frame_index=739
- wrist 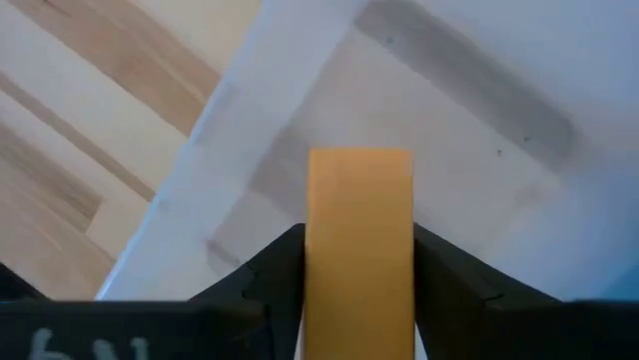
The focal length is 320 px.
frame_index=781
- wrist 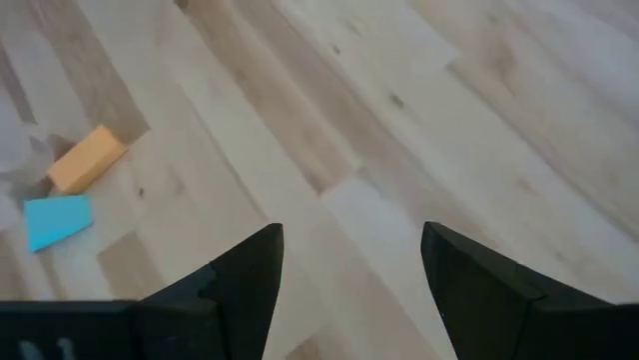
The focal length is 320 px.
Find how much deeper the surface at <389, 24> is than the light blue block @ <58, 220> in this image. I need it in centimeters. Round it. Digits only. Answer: 4
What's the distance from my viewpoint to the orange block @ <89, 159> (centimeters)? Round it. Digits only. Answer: 28
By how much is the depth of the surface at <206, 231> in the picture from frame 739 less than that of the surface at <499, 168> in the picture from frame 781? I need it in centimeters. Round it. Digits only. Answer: 7
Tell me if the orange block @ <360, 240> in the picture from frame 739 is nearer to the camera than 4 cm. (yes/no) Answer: no
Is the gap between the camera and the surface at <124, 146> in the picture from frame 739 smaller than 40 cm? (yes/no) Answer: yes
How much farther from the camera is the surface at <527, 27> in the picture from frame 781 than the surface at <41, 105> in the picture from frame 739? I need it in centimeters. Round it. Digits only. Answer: 11
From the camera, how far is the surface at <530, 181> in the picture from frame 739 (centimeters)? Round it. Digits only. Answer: 15
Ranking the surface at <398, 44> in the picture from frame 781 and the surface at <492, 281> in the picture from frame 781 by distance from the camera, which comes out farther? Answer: surface at <398, 44> in the picture from frame 781
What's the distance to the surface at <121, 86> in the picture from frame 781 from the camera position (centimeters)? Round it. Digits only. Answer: 32
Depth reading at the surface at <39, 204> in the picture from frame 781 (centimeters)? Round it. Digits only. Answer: 26
